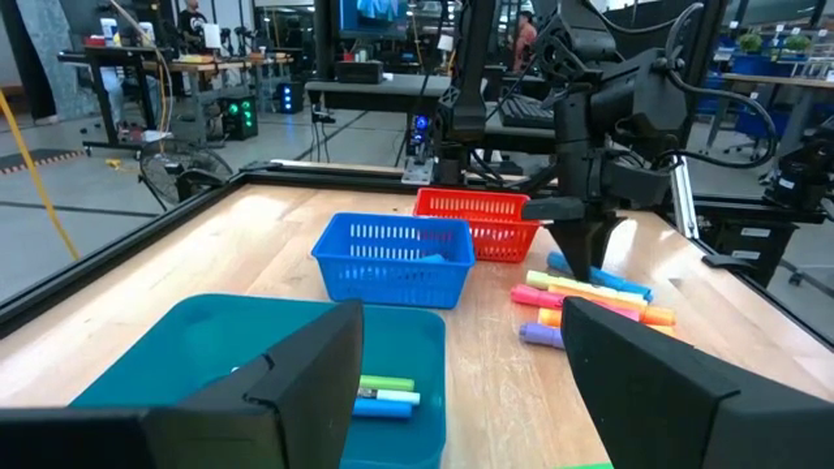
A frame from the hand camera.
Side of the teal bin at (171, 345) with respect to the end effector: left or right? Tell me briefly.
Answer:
Confirmed: left.
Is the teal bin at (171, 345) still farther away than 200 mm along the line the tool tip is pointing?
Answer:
no
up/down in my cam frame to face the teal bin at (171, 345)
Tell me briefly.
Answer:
Needs to go down.
